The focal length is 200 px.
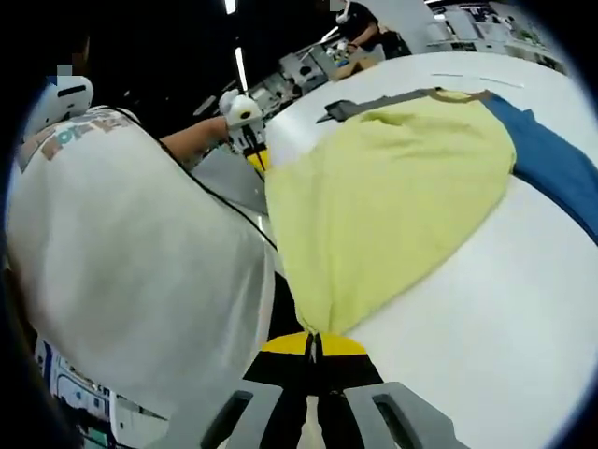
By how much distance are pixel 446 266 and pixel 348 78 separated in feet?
4.378

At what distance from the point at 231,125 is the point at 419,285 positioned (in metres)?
0.432

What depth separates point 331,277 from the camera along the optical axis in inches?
6.33

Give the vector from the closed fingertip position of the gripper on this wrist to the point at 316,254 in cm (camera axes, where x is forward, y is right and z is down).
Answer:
(6.2, -0.4, -4.0)

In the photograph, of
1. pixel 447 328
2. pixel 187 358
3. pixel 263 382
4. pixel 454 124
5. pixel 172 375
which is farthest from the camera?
pixel 454 124

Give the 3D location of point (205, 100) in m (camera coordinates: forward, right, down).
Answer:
(3.647, -2.675, -3.568)

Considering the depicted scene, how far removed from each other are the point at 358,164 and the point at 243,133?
0.286 m

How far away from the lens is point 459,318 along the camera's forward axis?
8.8 cm

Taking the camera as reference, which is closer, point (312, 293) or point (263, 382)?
point (263, 382)

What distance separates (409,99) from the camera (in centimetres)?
28.6

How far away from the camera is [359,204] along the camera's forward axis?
19.8 centimetres

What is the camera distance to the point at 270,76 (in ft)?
13.231

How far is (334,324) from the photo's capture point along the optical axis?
0.135 metres

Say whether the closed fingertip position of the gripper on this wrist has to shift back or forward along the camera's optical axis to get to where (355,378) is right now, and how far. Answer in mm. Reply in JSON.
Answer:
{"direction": "back", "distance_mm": 67}

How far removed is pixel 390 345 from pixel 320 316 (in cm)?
5.8

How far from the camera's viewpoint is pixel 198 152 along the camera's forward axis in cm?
40.1

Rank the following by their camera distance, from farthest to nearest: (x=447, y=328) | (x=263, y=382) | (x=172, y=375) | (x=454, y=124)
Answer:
1. (x=454, y=124)
2. (x=172, y=375)
3. (x=447, y=328)
4. (x=263, y=382)

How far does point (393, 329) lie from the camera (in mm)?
111

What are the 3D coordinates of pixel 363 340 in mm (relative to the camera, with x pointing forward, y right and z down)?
(119, 36, 68)

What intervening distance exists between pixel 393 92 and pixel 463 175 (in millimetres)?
396

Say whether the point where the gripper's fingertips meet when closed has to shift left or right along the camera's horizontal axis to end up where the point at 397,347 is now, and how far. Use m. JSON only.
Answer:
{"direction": "right", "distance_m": 0.044}

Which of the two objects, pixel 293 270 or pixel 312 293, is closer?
pixel 312 293

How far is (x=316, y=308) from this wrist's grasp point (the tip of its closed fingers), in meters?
0.023

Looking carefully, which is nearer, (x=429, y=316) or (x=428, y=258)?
(x=429, y=316)

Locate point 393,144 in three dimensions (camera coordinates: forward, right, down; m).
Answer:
(0.223, 0.112, -0.125)

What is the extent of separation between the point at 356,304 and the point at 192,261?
16.6cm

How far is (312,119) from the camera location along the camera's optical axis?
58.2 centimetres
